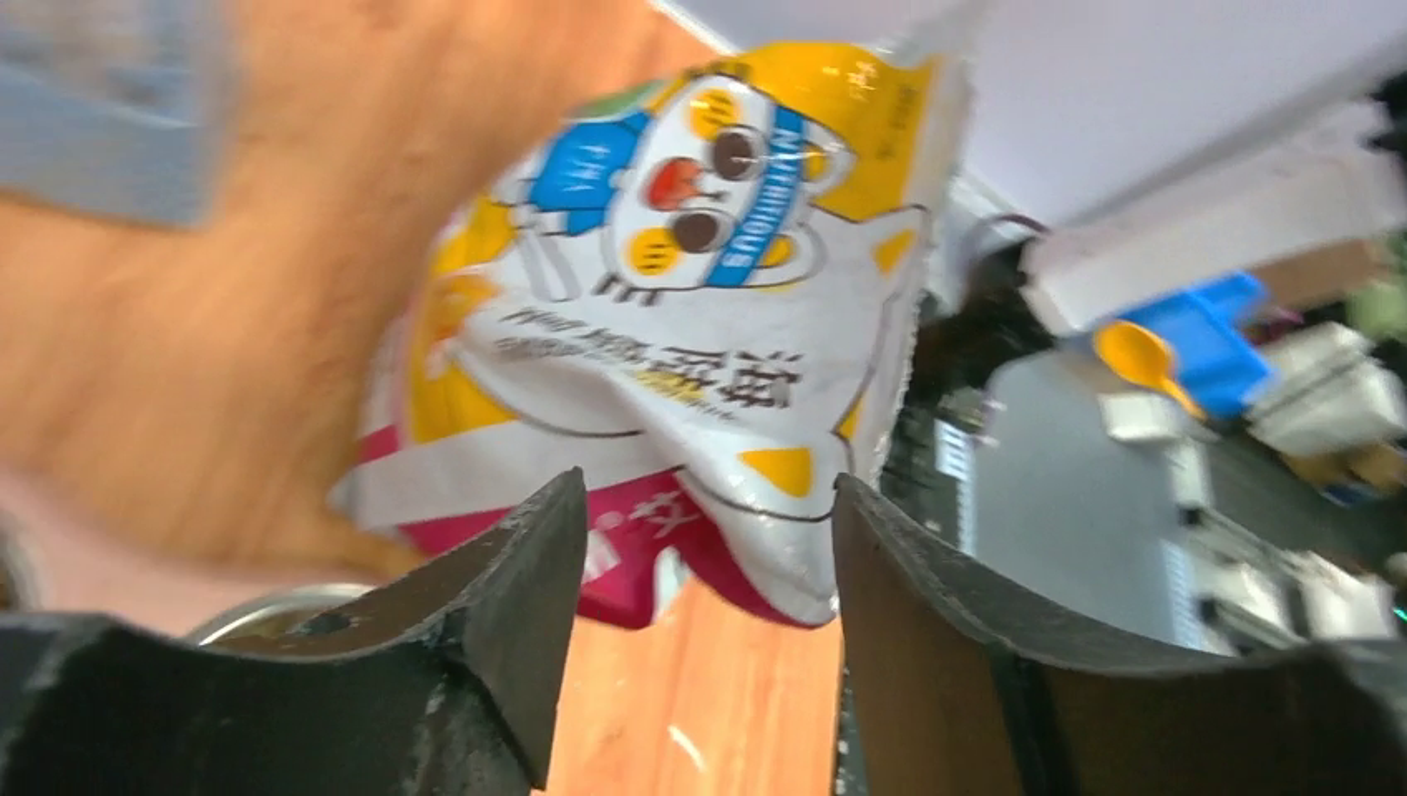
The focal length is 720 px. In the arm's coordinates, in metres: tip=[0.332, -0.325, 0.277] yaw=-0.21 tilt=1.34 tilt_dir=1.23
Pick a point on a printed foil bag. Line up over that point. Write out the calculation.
Printed foil bag: at (652, 335)
Where the gripper would land: (451, 620)
Offset right in the image ≈ 0.024 m
Offset up in the image ≈ 0.085 m
Image right, in the arm's axes = (cos(yaw), sin(yaw)) = (cos(-0.21), sin(-0.21)) = (0.978, -0.208)
Image up, in the arm's axes = (-sin(yaw), cos(yaw)) = (0.208, 0.978)
Move = offset right * image right + offset up * image up = 0.024 * (0.978, -0.208) + 0.085 * (0.208, 0.978) = (0.041, 0.078) m
Goal = tip + move = (0.332, -0.325) + (0.041, 0.078) = (0.373, -0.247) m
Length of the move = sqrt(0.041^2 + 0.078^2) = 0.088 m
Lined up before the move (within 0.02 m)? 0.088 >= 0.02, so no
